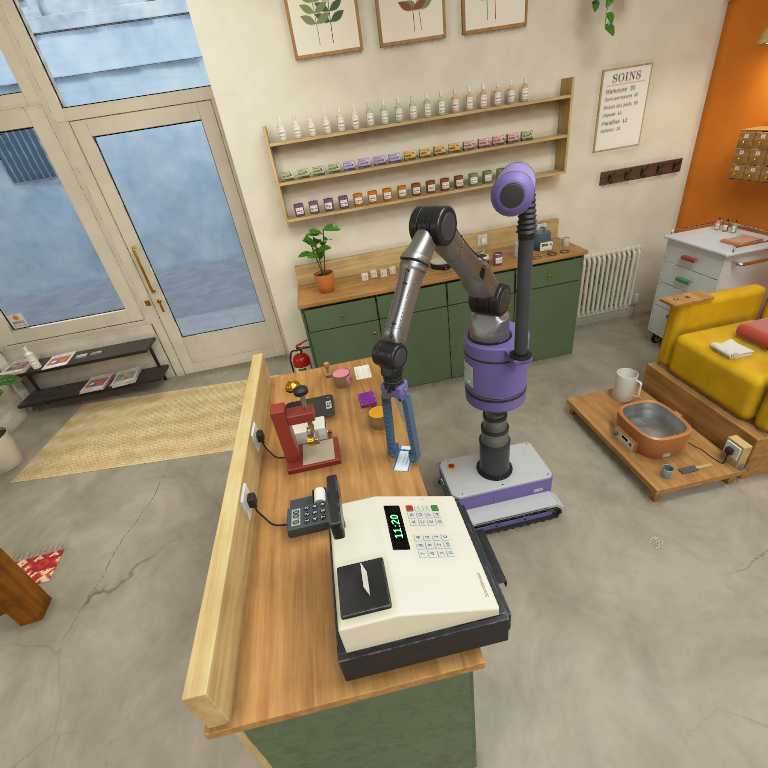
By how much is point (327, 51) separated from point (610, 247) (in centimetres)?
274.5

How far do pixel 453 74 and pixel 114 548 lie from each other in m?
3.77

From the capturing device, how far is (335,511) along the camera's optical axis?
97.8 cm

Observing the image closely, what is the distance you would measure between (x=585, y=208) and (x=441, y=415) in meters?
2.13

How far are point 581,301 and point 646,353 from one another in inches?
29.91

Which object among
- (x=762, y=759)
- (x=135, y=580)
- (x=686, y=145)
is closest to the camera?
(x=762, y=759)

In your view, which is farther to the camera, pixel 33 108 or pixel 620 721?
pixel 33 108

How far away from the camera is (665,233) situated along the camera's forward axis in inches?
146.69

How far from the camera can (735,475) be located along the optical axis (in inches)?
88.99

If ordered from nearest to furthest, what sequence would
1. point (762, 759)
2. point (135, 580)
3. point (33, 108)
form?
point (762, 759)
point (135, 580)
point (33, 108)

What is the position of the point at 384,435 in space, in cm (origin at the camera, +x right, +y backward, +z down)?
(0.2, -166.6, 20.5)

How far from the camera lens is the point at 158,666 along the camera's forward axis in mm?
1924

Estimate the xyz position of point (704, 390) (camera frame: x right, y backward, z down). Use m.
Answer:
(1.914, -2.494, 0.039)

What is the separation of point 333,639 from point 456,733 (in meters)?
0.55

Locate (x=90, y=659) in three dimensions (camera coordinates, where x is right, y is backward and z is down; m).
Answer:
(-1.401, -1.993, 1.315)

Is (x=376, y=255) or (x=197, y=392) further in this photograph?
(x=197, y=392)

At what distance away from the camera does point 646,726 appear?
151.7 cm

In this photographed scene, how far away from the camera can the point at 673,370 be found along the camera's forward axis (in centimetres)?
270.3

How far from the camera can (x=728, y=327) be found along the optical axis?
2602 mm

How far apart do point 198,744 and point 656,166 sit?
15.322 ft

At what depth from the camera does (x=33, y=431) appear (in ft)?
12.44

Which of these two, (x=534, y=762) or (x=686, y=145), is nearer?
(x=534, y=762)

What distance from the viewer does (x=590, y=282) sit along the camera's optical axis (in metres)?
3.70
